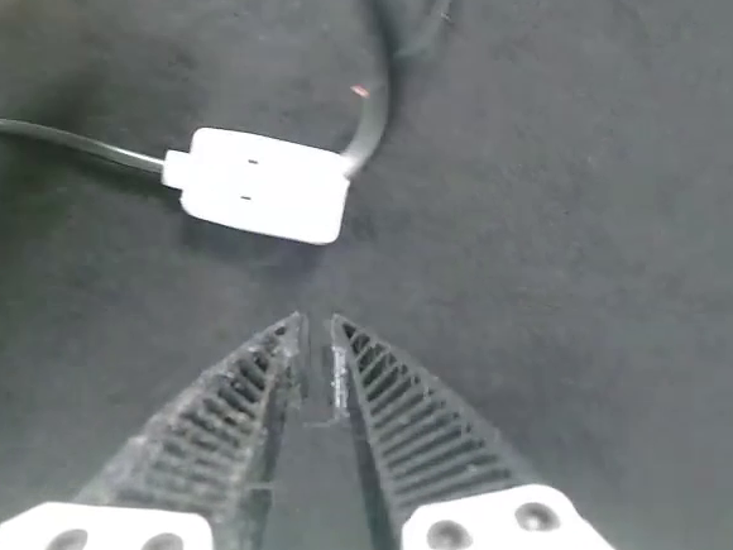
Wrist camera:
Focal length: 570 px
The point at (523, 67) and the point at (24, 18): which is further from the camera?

The point at (523, 67).

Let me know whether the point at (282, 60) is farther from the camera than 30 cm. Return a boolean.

False

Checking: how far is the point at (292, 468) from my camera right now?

~21.0 cm.

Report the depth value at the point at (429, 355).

~22.1 cm.

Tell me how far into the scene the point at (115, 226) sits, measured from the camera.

~19.2 cm.

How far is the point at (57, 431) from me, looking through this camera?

~19.1 cm.

